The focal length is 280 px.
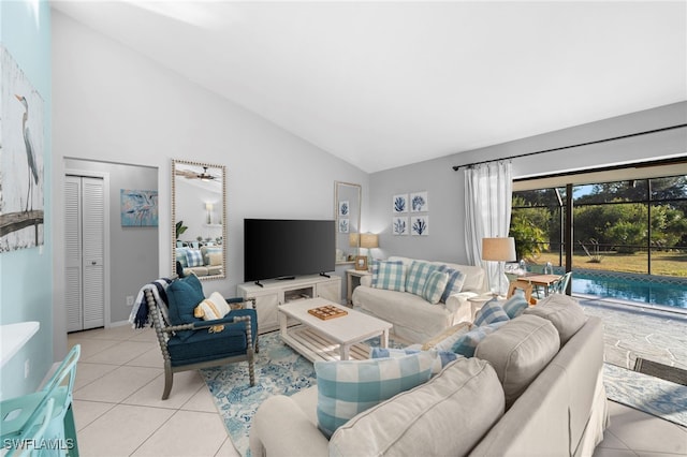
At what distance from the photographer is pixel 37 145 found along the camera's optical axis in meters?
2.01

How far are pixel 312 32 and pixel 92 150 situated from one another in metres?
2.54

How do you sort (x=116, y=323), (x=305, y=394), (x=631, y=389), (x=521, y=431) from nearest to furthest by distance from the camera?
(x=521, y=431) < (x=305, y=394) < (x=631, y=389) < (x=116, y=323)

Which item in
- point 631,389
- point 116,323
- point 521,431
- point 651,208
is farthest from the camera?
point 651,208

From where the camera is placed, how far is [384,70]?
2617 millimetres

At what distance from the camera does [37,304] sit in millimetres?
2127

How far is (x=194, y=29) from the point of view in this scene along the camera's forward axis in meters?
2.61

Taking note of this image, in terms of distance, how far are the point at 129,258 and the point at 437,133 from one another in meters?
4.41

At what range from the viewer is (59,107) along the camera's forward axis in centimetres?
270

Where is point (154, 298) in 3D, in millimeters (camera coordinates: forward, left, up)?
(2139, 1472, -546)

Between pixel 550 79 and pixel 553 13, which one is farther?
pixel 550 79

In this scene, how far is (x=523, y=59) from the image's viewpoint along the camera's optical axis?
2207 mm

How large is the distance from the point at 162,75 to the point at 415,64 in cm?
289

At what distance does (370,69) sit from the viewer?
104 inches

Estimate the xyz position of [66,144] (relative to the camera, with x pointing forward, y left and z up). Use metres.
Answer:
(2.73, 2.76, 0.84)

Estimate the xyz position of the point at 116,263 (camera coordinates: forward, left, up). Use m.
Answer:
(3.63, 3.00, -0.46)

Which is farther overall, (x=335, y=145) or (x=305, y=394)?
(x=335, y=145)

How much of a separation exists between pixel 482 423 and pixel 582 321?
4.19 feet

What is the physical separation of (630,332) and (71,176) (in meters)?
7.03

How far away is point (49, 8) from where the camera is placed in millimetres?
2619

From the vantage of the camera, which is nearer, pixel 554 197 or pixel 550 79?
pixel 550 79

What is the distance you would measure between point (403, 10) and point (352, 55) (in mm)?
610

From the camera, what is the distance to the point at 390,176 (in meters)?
4.84
